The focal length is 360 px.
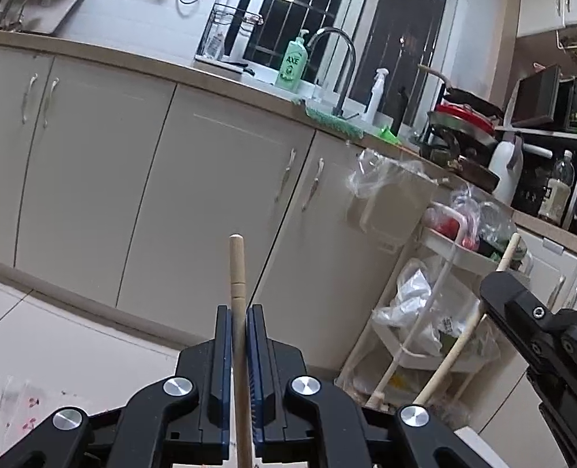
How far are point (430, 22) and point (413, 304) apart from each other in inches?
57.59

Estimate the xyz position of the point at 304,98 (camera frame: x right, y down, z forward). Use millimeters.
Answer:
(81, -576, 1443)

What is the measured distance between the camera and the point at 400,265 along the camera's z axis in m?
0.953

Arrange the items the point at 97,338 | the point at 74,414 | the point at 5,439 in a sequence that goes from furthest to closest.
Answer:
the point at 97,338 → the point at 5,439 → the point at 74,414

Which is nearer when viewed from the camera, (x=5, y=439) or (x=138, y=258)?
(x=5, y=439)

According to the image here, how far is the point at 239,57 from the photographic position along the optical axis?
1.396m

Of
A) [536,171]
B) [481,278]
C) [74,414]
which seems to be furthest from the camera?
[536,171]

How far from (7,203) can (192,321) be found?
680 mm

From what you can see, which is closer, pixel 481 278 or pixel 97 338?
pixel 481 278

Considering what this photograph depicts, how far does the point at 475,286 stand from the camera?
0.837 metres

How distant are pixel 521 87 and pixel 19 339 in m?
2.226

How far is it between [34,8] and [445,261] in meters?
1.716

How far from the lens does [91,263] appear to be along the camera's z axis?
915 millimetres

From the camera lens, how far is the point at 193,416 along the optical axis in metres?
0.072

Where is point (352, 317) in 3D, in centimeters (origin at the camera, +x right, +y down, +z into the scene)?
(19.4, 24.6, 102.8)

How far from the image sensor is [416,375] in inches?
37.48

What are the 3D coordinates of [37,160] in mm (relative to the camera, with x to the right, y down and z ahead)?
(-689, -205, 797)

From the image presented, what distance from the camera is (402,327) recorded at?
33.56 inches

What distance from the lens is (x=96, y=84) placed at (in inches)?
30.25

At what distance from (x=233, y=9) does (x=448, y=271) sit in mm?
1322

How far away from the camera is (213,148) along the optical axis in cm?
86.8

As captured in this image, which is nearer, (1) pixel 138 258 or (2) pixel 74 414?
(2) pixel 74 414

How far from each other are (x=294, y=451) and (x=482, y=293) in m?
0.123
